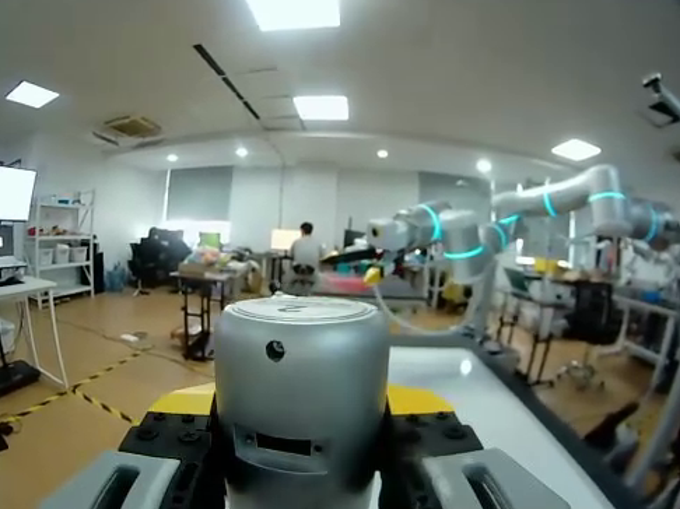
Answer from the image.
i need the depth for pixel (102, 146)
Roughly is fine. Answer: 12 ft.
How much extra distance from the camera does pixel (461, 150) have compared with the probe at pixel (302, 390)? Roughly is fine. Answer: 13 ft.
How far off is pixel (349, 104) from whoever took this picture? Roughly is fine. Answer: 10 ft.
Which is closest to the camera between pixel (335, 407) and pixel (435, 39)? Answer: Pixel (335, 407).
Tell me the distance between the camera and pixel (516, 111). Roughly is fine. Answer: 9 ft.
